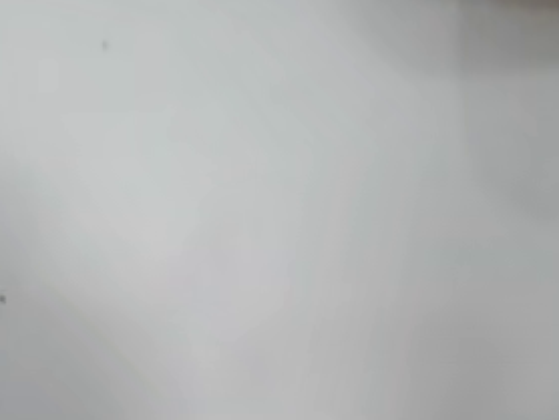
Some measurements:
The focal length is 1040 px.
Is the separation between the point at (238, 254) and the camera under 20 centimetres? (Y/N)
N
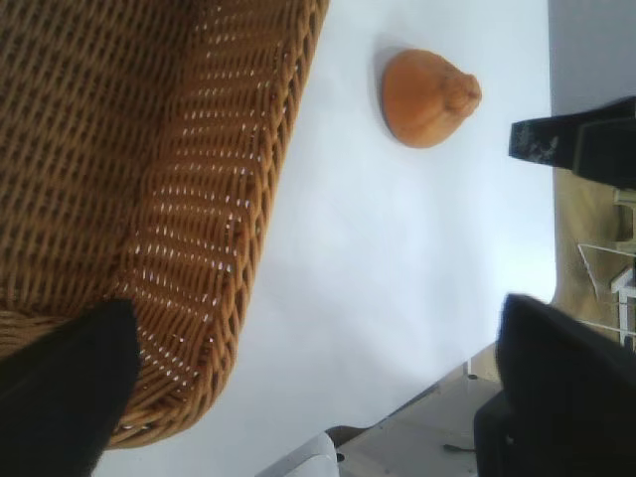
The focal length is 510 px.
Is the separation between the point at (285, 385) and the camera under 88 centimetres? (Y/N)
Y
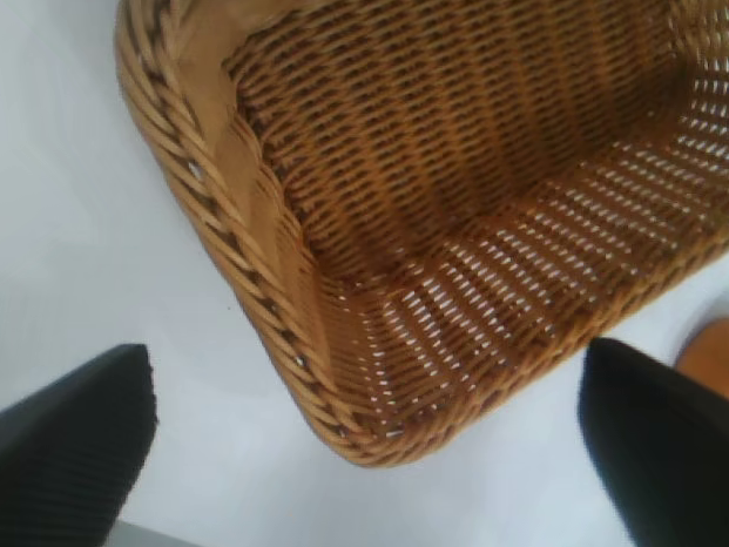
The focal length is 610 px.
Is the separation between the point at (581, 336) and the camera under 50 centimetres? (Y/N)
Y
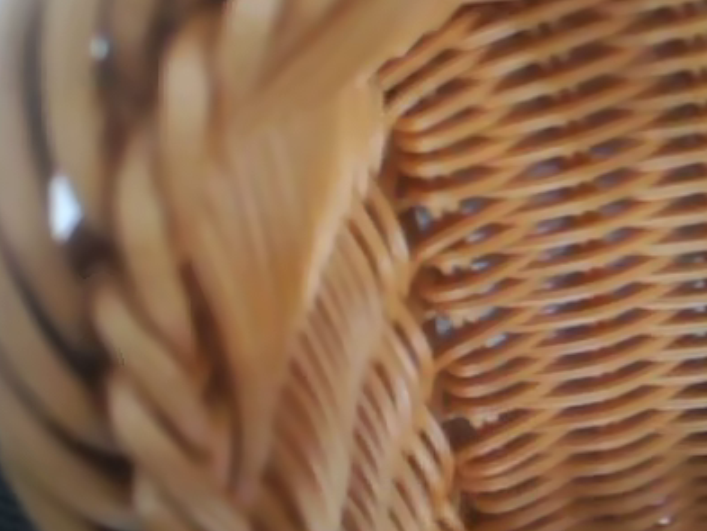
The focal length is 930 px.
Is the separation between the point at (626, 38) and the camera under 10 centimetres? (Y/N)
N
